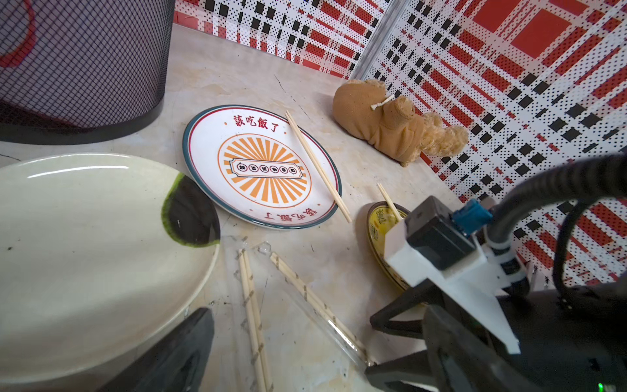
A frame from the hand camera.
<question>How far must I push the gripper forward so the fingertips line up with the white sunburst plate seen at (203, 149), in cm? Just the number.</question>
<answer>18.0</answer>
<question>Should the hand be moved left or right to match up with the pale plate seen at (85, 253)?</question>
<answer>left</answer>
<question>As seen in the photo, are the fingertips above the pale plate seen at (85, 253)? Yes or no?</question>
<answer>no</answer>
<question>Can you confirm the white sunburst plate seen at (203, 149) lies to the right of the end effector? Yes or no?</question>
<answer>no</answer>
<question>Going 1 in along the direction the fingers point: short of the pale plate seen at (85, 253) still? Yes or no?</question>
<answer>yes</answer>
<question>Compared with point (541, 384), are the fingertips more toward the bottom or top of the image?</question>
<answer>top</answer>
